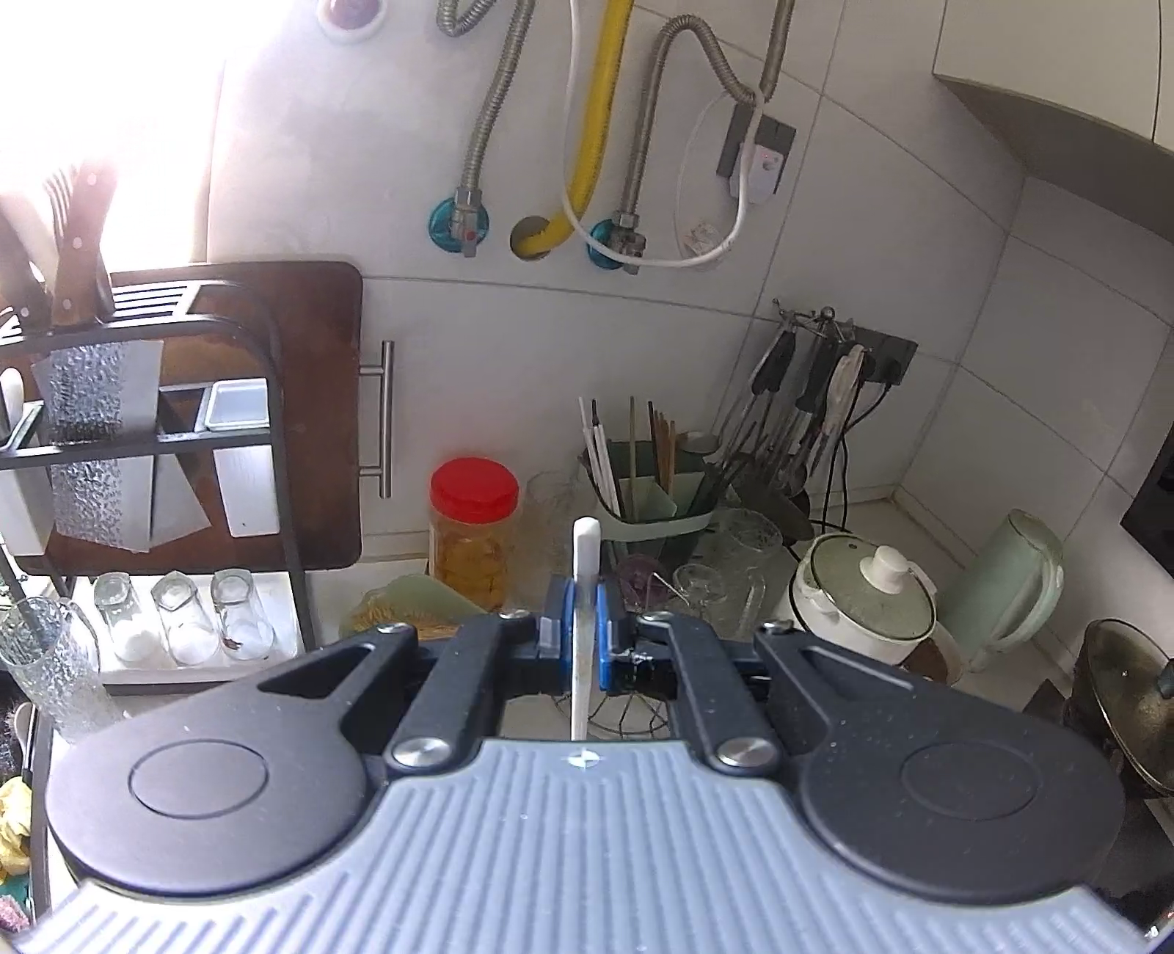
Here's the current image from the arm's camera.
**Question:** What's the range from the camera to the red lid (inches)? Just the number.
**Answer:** 21.3

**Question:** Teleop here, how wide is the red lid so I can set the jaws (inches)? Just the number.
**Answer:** 3.5

